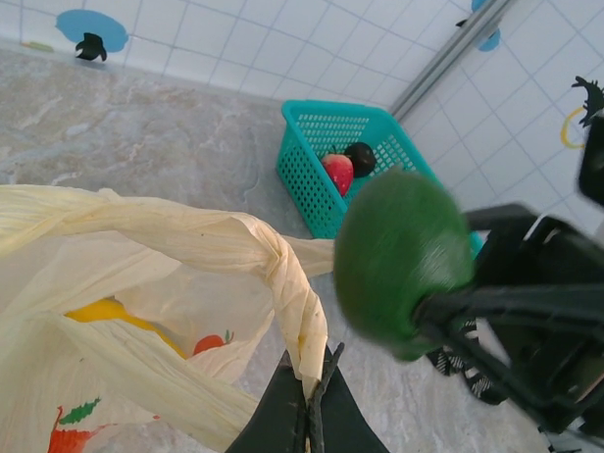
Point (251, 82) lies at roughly 716mm from the camera.
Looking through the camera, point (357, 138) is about 698mm away.
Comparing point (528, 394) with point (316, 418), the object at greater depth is point (528, 394).
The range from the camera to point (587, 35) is 619mm.
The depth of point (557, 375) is 155mm.
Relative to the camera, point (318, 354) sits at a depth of 82mm.
